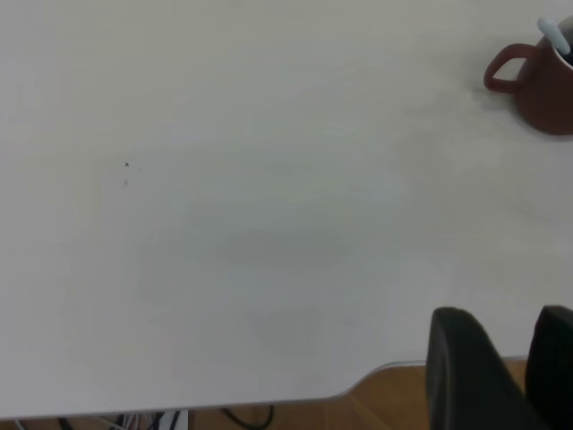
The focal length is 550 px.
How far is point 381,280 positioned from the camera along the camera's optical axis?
495 mm

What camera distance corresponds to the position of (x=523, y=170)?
0.542 m

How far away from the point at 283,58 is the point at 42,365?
386mm

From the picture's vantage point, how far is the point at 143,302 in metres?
0.488

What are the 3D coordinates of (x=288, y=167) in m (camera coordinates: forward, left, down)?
(0.546, 0.004, -0.054)

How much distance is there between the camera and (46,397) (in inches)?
17.94

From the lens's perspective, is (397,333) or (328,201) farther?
(328,201)

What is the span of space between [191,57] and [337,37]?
0.163m

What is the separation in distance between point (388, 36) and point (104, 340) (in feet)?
1.421

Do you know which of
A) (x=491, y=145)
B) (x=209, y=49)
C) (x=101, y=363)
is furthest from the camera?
(x=209, y=49)

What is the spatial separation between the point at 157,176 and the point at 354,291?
0.223 m

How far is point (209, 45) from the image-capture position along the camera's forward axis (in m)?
0.613

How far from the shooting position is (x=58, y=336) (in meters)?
0.477

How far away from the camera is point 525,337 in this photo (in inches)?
18.58

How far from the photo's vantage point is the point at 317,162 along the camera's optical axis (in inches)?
21.57

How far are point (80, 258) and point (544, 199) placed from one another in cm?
43.9

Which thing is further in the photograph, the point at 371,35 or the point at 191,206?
the point at 371,35

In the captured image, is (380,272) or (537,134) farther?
(537,134)

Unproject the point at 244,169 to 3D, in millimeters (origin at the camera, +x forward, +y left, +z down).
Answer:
(545, 48, -52)

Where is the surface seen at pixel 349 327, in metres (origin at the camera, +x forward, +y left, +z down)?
(0.477, -0.050, 0.092)

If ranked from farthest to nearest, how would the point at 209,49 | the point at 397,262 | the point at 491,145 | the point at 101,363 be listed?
the point at 209,49, the point at 491,145, the point at 397,262, the point at 101,363

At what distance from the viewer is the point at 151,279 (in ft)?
1.631

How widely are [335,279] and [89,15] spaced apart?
1.369 ft
